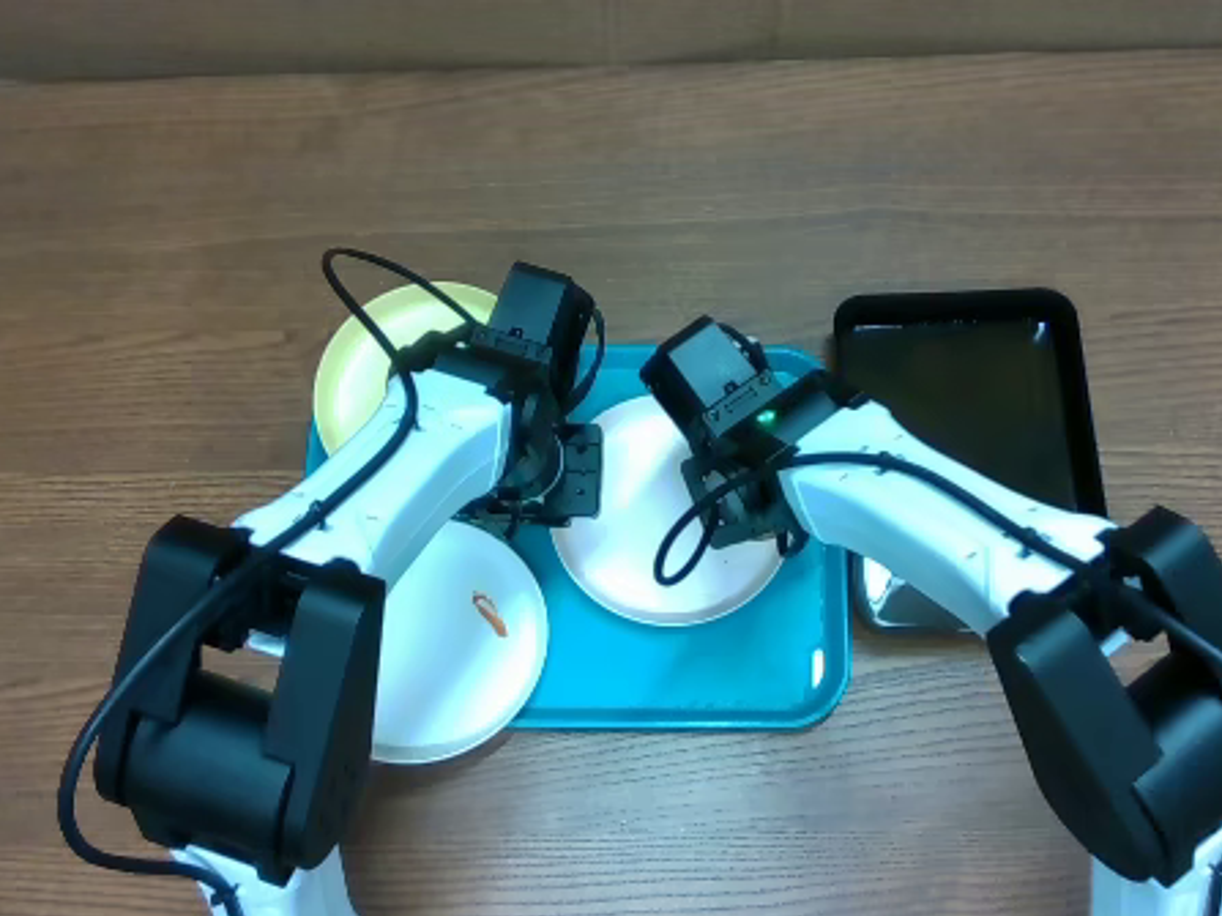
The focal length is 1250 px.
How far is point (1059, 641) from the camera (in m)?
0.47
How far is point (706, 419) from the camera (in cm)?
71.6
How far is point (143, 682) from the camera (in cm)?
48.6
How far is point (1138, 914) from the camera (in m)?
0.59
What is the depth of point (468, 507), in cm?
83.7
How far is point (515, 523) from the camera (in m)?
0.84
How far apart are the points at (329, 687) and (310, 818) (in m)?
0.05
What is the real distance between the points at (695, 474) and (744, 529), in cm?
4.9
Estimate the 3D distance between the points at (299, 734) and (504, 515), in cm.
36.7
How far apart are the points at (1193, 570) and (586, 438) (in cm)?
43.9
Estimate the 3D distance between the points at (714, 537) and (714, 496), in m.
0.03
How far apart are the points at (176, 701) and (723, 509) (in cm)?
43.4
